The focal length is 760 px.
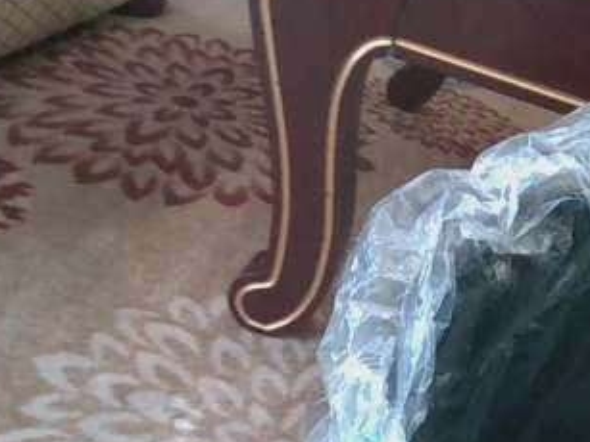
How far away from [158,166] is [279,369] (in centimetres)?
38.5

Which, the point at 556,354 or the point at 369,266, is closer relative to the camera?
the point at 369,266

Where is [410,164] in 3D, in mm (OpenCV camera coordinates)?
(176, -84, 1169)

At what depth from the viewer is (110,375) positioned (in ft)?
2.188

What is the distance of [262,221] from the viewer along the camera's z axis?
0.939 m

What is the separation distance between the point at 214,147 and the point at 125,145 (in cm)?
12.2

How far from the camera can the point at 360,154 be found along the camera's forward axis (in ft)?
3.799

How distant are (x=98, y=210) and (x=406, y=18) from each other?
1.483ft

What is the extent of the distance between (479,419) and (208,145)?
88.8 cm

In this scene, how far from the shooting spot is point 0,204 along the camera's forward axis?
0.854 metres

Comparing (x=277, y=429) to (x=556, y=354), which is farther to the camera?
(x=277, y=429)

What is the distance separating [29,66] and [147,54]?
207 millimetres

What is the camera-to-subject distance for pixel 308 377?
2.354ft

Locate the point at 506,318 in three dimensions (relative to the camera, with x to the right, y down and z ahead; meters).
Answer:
(0.060, 0.028, 0.214)

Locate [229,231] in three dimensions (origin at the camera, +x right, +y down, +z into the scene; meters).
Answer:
(-0.077, 0.014, 0.907)

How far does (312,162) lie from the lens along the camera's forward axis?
66.5 cm

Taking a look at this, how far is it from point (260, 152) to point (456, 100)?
0.514 m

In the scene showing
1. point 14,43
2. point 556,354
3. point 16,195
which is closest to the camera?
point 556,354

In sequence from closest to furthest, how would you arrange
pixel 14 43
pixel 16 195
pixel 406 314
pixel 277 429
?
pixel 406 314 → pixel 277 429 → pixel 16 195 → pixel 14 43

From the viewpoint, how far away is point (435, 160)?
120.3 cm

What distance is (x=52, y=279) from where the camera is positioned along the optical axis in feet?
2.502

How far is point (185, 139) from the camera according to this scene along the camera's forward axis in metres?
1.076

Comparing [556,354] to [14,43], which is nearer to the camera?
[556,354]
